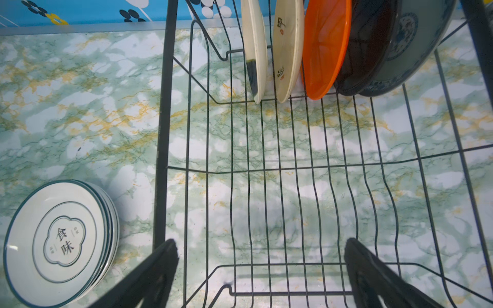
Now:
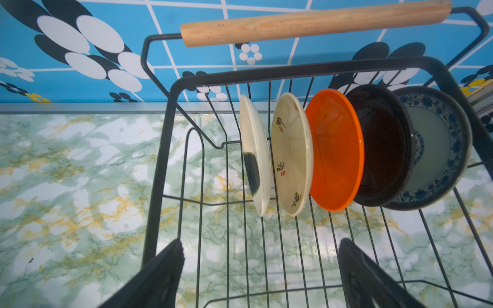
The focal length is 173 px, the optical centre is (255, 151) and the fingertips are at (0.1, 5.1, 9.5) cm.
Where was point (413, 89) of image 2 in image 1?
out of view
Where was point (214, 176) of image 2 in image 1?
[220, 85]
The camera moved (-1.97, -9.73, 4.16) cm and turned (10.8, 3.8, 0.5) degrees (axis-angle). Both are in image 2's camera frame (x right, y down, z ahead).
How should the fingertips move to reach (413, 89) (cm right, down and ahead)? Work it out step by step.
Match in image 1: out of view, so can't triangulate
Estimated depth ≈ 21.3 cm
Right of the camera ≈ 19.4 cm
Down from the camera ≈ -7.1 cm
Offset = (right, down, depth) - fingertips = (19.4, -7.1, 21.3) - (0.1, 5.1, 9.5) = (19.3, -12.2, 11.8) cm
Between the fingers? no
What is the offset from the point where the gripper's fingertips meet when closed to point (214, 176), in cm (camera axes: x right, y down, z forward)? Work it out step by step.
Match in image 1: (220, 85)
Lens distortion: small, but non-square pixels can throw off triangulation
Estimated depth ≈ 31.0 cm
Right of the camera ≈ -7.5 cm
Down from the camera ≈ 4.3 cm
Offset = (right, down, depth) - fingertips = (-7.5, 4.3, 31.0) - (0.1, 5.1, 9.5) = (-7.6, -0.8, 21.5) cm
Between the fingers? no
